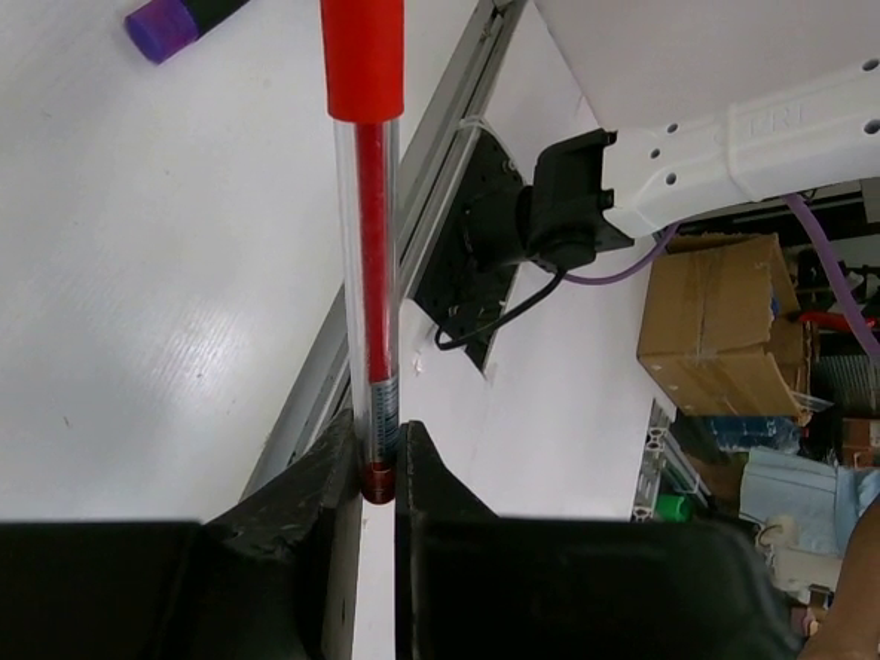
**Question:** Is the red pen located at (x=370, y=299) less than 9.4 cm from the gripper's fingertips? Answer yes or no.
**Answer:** Yes.

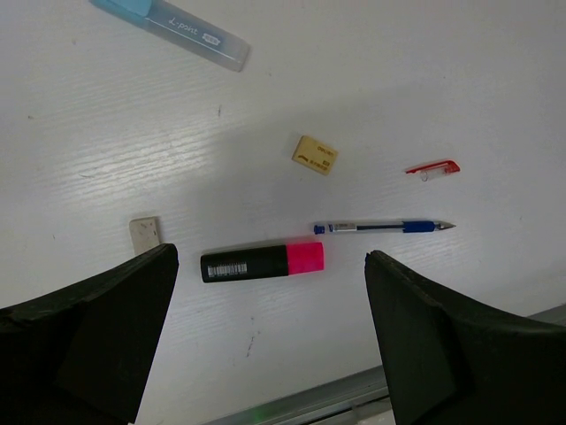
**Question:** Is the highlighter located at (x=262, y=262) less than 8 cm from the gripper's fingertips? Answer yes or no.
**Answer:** No.

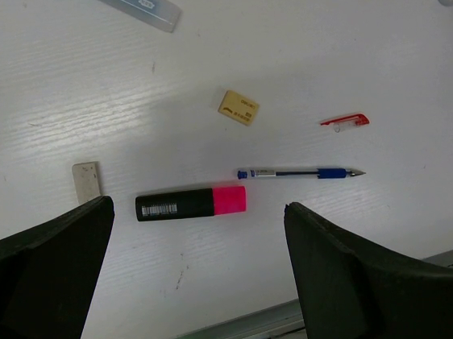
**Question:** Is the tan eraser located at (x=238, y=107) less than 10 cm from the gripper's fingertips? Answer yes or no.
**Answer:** No.

